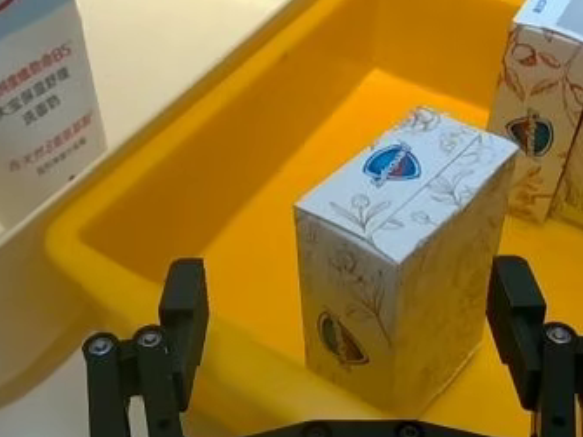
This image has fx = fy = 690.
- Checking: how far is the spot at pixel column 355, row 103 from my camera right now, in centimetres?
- Around 37.6 centimetres
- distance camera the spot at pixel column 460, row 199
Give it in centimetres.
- Around 18.6 centimetres
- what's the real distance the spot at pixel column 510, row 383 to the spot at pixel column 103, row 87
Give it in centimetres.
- Around 27.0 centimetres
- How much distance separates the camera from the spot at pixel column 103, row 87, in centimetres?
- Around 39.4 centimetres
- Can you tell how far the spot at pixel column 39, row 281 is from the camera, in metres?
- Around 0.237 metres
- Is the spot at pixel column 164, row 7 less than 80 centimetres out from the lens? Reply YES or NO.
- YES
